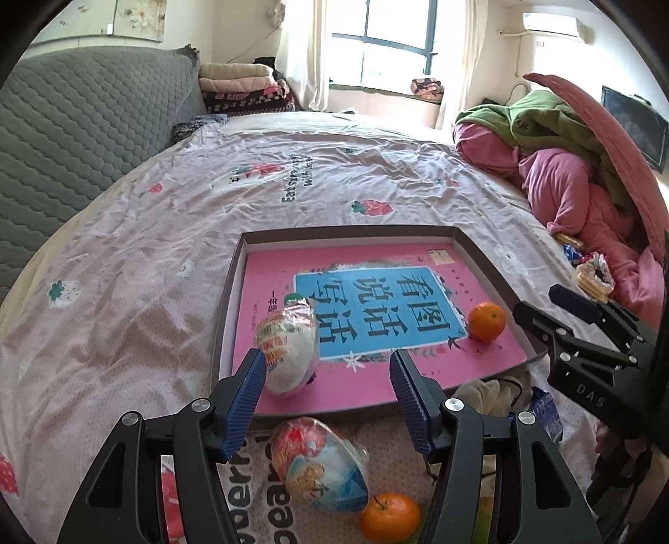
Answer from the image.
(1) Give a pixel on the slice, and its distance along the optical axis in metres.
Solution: Not found.
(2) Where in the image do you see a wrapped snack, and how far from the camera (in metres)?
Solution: 287,350, 0.165 m
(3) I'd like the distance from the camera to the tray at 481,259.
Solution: Around 0.296 m.
